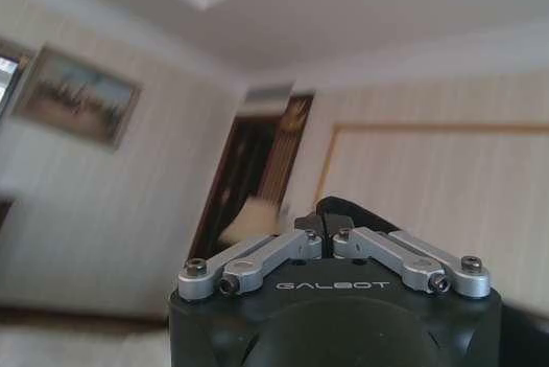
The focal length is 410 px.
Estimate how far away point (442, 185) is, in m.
2.140
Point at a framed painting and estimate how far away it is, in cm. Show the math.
Pixel: (76, 95)
Edge pixels: (64, 131), (90, 63)
Size in pixels = sqrt((90 - 64)^2 + (131 - 63)^2) = 73 px
Real size ≈ 57.6 cm
Distance from the camera = focal length * real size / size in pixels = 410 * 57.6 / 73 = 323.5 cm
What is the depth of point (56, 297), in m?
3.208
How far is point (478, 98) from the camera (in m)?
2.172
